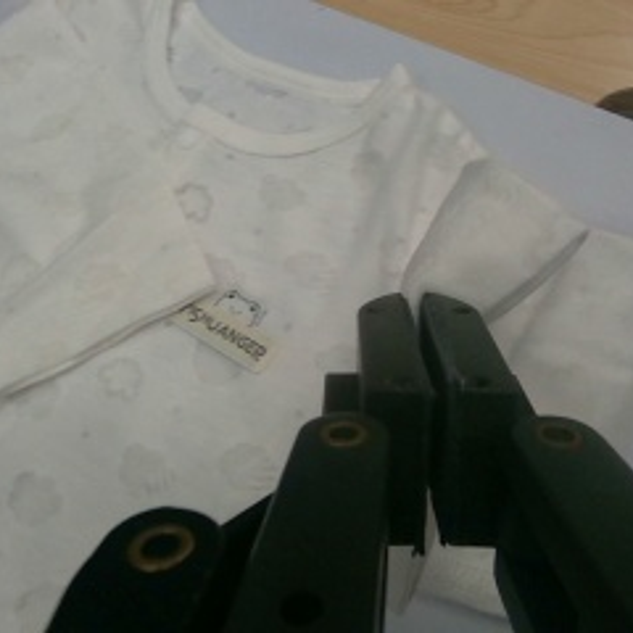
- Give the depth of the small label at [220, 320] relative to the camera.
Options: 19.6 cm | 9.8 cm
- 19.6 cm
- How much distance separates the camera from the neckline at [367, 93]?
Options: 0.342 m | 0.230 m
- 0.230 m
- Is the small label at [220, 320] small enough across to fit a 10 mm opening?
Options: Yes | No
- No
